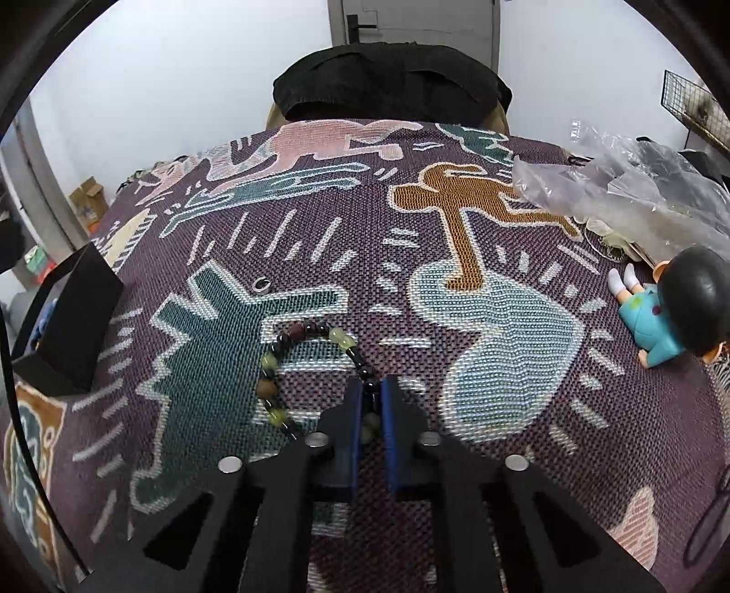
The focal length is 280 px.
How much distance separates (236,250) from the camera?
19.9 cm

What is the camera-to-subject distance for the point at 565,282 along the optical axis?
6.28 inches

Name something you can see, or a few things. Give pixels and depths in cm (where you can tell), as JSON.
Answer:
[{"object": "purple woven cloth", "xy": [365, 255], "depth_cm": 18.3}, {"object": "bracelet", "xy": [310, 365]}, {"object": "figurine", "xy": [662, 314]}]

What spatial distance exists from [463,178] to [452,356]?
0.196 metres

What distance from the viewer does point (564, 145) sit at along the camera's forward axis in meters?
0.720

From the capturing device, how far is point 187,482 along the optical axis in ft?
0.322

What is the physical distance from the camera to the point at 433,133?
12.13 inches

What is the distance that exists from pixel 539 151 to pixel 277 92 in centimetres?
50.1

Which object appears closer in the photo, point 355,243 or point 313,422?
point 313,422

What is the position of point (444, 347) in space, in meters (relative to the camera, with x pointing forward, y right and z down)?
(0.138, 0.038, 0.017)

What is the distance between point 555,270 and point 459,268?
7.5 centimetres

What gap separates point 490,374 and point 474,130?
1.156 feet

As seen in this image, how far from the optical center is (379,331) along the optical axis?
147mm

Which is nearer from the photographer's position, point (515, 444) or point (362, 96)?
point (515, 444)

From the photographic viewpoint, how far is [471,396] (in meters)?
0.121

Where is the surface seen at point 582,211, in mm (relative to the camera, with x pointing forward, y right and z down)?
(166, 171, -82)

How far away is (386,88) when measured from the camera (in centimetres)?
42.4

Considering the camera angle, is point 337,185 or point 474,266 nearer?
point 474,266
